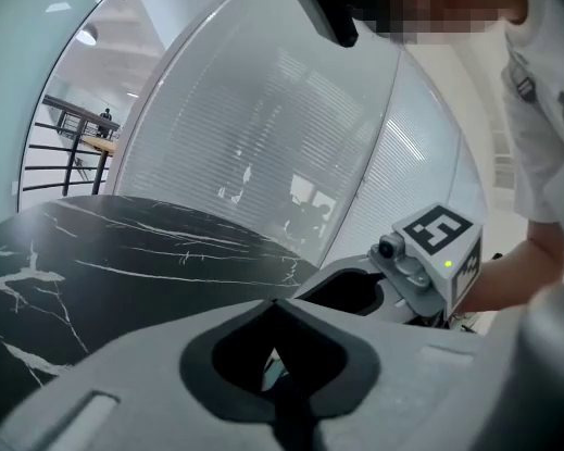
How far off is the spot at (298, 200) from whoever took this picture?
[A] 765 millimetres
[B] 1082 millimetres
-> A
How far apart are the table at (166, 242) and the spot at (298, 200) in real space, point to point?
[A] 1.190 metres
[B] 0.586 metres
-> B
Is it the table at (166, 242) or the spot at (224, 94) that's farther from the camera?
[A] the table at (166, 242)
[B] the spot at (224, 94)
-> B
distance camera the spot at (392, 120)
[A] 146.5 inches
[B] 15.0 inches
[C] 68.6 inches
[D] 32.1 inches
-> D
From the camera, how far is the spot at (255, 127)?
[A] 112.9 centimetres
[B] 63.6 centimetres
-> B
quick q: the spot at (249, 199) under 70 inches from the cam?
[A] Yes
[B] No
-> A
